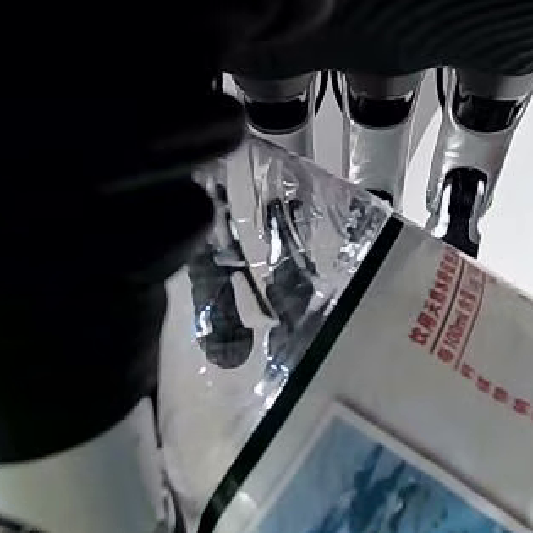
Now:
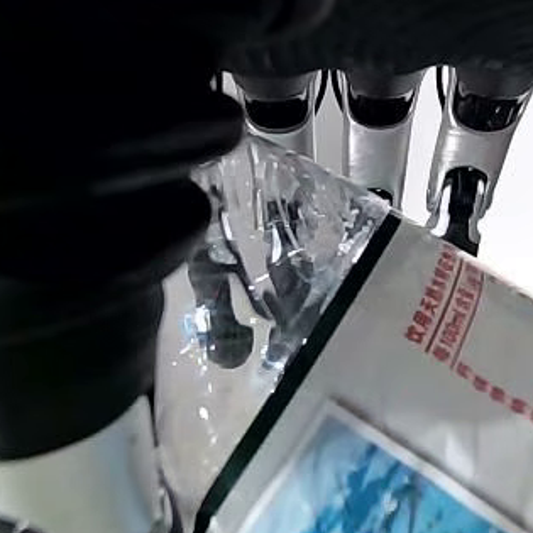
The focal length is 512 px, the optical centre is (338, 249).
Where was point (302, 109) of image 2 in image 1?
on the gripper
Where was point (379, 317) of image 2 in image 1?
moved
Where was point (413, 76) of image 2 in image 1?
on the gripper
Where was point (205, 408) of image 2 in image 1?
moved
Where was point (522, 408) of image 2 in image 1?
moved
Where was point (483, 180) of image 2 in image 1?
on the gripper
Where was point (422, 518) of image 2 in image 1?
moved
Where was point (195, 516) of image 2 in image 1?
moved
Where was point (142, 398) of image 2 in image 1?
on the gripper
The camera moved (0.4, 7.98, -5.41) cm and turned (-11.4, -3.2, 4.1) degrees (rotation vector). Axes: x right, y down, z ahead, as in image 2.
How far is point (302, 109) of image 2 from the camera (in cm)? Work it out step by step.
In image 1: it moves with the camera, so can't triangulate
Estimated depth: about 13.3 cm
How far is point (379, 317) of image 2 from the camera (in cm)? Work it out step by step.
In image 1: it moved, so can't triangulate
Estimated depth: about 9.3 cm
